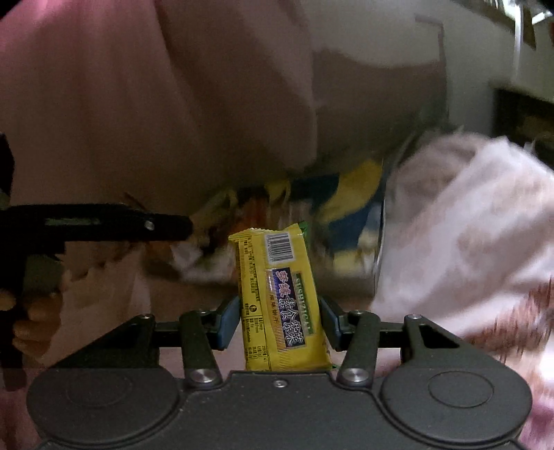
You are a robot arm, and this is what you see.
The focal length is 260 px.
**Question:** What's nearer the camera in this picture, the floral bedsheet at (467,242) or the yellow snack bar at (277,294)?
[a] the floral bedsheet [b] the yellow snack bar
**Answer:** [b] the yellow snack bar

**Question:** Is the spot at (180,58) at less than 77 centimetres from the camera?
[a] No [b] Yes
**Answer:** [b] Yes

**Question:** Is the spot at (289,220) or is the spot at (73,181) the farther one from the camera?
[a] the spot at (289,220) [b] the spot at (73,181)
**Answer:** [b] the spot at (73,181)

**Question:** Check whether the spot at (155,374) lies at a greater depth than the spot at (408,252).
[a] No [b] Yes
**Answer:** [a] No

